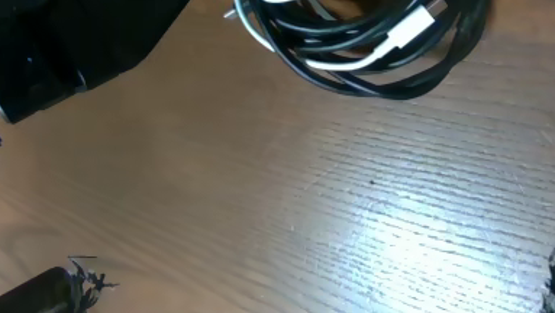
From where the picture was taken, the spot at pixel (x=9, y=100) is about 0.100m away.
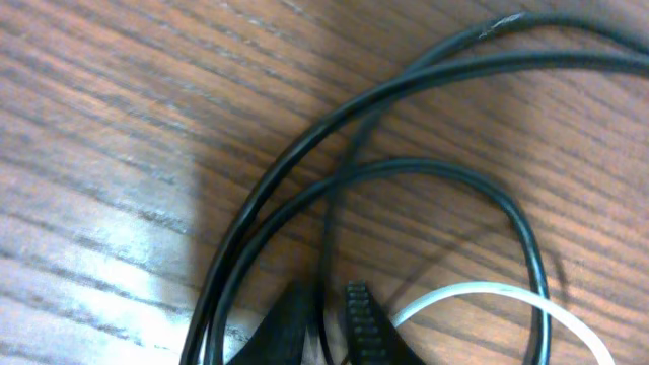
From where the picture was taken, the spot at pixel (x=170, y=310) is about 0.092m away.
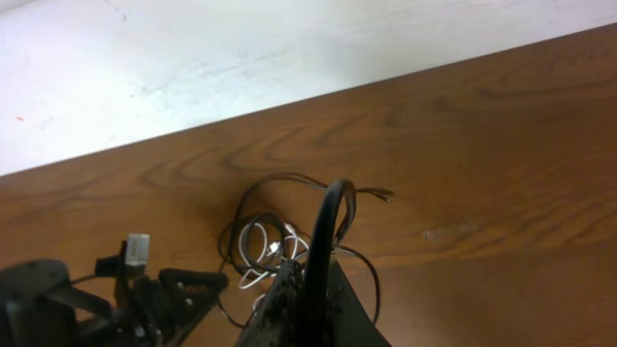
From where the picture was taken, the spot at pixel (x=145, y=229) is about 0.677m away.
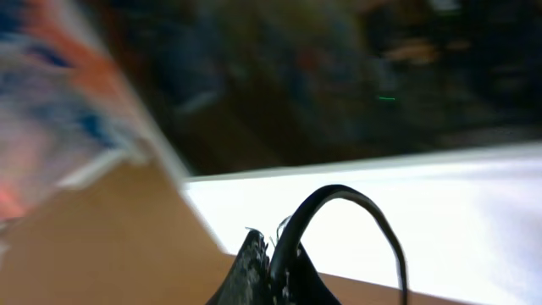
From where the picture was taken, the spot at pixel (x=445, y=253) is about 0.582m away.
